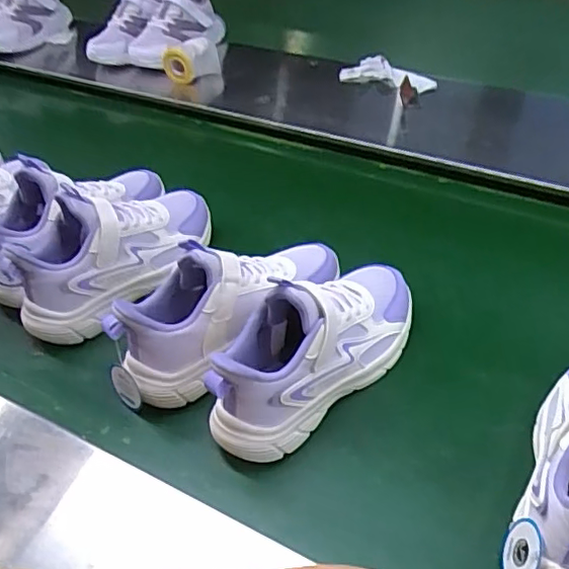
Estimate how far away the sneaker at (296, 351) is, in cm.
54.5
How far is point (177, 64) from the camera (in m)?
1.006
